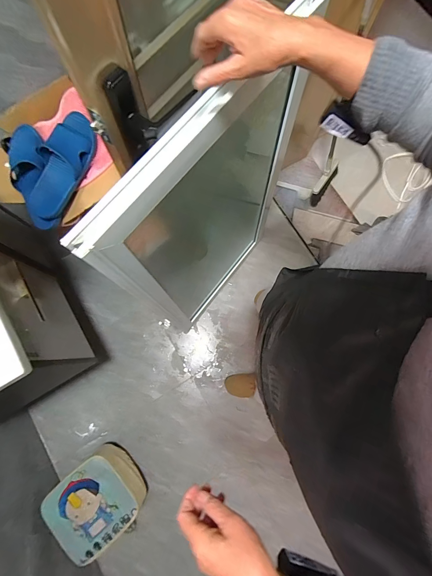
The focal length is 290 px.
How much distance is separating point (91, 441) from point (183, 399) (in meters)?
0.44

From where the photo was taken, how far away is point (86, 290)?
1.35 meters

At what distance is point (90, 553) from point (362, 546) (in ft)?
4.00

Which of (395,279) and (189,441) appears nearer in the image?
(395,279)

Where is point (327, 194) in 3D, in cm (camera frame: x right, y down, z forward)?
(59.3, -49.9, 155.6)

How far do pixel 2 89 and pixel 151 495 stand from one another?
1.45 m

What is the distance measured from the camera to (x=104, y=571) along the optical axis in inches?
44.76

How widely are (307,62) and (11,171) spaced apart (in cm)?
77.6

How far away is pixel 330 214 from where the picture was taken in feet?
5.10

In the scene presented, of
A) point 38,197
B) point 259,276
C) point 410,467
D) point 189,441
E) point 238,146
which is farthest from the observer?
point 238,146

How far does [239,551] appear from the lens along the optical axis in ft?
1.00

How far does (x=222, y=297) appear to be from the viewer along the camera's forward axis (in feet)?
4.64

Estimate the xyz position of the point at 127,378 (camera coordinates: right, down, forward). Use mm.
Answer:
(-404, 412, 1333)

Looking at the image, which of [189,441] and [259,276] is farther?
[259,276]

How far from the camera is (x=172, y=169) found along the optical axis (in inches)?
18.80

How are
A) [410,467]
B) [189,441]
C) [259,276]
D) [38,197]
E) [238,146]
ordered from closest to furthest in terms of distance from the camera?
[410,467]
[38,197]
[189,441]
[259,276]
[238,146]

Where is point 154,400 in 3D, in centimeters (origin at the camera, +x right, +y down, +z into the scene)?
(-27.8, 50.7, 131.5)

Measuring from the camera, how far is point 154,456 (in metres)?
1.26

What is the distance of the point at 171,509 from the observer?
120.8cm

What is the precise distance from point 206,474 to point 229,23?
1.41m

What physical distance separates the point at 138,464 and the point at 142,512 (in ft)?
0.58

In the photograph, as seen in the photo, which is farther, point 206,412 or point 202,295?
point 202,295

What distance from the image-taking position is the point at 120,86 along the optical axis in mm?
371
